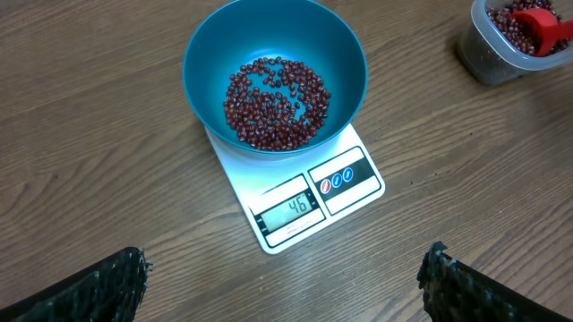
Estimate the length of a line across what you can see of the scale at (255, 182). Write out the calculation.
Physical size: about 15.2 cm
Opposite edges: (236, 193), (356, 133)
Size in the image = sqrt((356 - 236)^2 + (193 - 133)^2) = 134 px
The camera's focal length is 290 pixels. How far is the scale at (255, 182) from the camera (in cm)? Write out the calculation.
Depth = focal length * physical size / size in the image = 290 * 15.2 / 134 = 32.9 cm
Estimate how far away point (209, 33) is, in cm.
28.4
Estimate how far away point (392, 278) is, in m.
0.32
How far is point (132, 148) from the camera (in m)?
0.34
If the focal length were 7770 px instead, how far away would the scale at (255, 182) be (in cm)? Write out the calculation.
Depth = focal length * physical size / size in the image = 7770 * 15.2 / 134 = 881.4 cm
